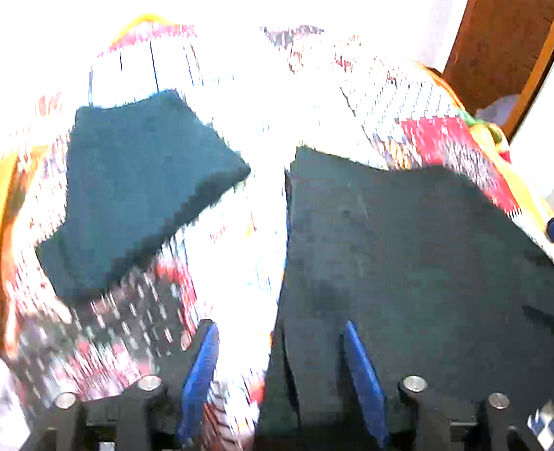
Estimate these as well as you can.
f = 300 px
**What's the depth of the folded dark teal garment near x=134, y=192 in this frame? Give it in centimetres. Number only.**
30.5

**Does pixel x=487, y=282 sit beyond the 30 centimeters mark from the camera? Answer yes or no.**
no

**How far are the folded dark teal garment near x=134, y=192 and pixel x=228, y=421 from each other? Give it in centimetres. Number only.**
25.5

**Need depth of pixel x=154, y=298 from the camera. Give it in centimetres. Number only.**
26.2

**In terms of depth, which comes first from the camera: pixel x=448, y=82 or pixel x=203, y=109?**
pixel x=203, y=109

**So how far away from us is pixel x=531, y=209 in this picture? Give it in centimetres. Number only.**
37.0

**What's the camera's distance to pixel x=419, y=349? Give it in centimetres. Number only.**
13.4

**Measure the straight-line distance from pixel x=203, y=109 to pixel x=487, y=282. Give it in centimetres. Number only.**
45.5

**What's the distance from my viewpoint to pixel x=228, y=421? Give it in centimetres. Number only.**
14.7

